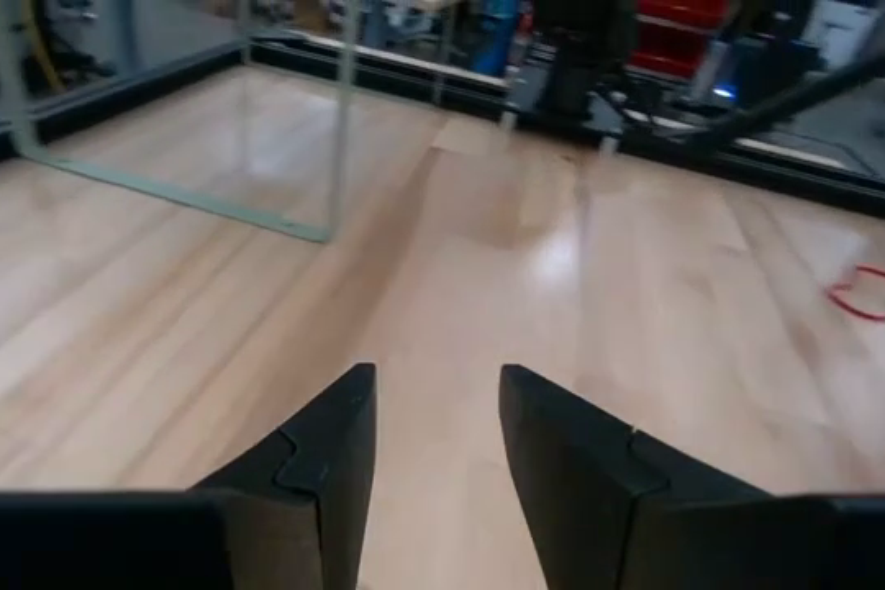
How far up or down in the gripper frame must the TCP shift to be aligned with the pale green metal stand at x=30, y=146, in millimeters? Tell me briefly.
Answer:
Should be 31 millimeters up.
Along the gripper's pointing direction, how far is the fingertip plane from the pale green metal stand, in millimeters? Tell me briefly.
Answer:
277 millimeters from the fingertips.
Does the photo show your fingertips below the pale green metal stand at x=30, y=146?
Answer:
Yes.
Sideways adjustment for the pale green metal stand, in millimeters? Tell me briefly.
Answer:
260 millimeters left.
